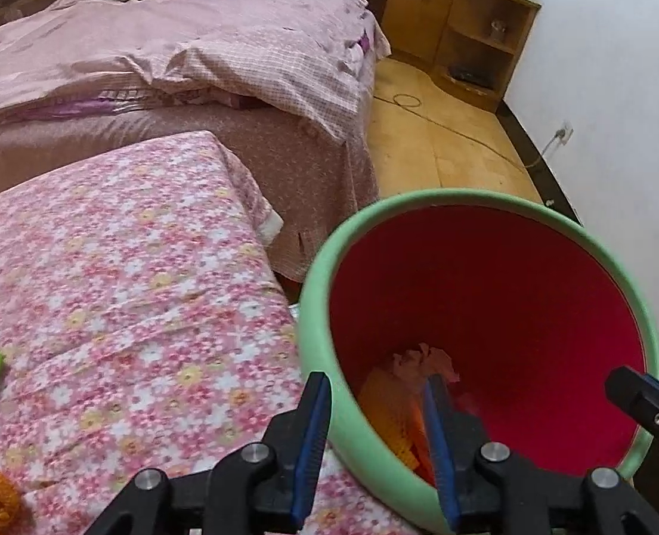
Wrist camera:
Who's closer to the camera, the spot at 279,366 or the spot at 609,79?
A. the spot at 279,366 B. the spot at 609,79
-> A. the spot at 279,366
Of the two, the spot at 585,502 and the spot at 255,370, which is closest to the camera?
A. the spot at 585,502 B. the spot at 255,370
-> A. the spot at 585,502
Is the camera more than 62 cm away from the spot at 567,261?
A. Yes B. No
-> B. No
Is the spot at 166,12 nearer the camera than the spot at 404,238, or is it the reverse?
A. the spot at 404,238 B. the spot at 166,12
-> A. the spot at 404,238
